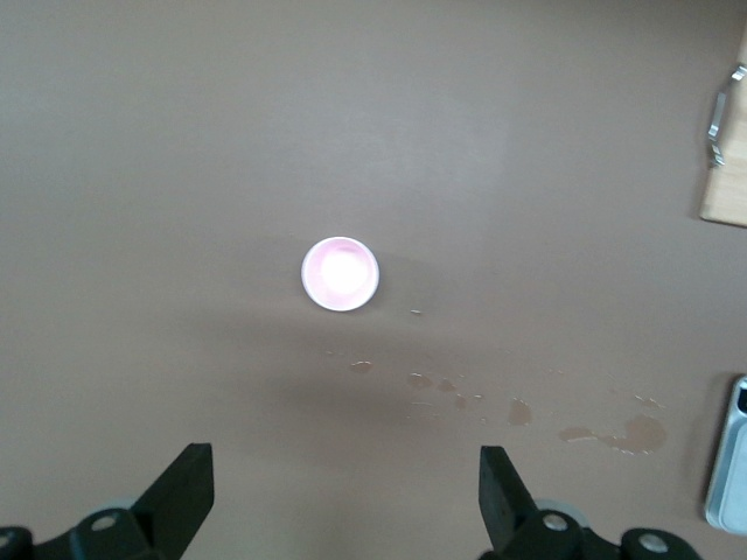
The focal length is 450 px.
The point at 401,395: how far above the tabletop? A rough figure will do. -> approximately 0 cm
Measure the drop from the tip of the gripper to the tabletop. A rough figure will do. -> approximately 39 cm
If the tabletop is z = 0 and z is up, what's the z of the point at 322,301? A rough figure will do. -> approximately 2 cm
